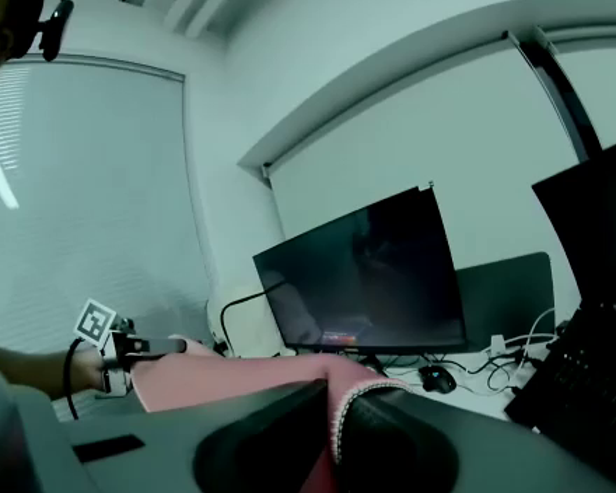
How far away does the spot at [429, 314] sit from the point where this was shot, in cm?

39.7 cm from the camera.

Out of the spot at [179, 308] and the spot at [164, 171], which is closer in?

I'd say the spot at [179, 308].

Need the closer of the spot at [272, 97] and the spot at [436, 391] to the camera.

That's the spot at [436, 391].

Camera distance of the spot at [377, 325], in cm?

Maybe 48.6 cm.

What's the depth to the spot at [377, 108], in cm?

The spot at [377, 108] sits about 77.0 cm away.

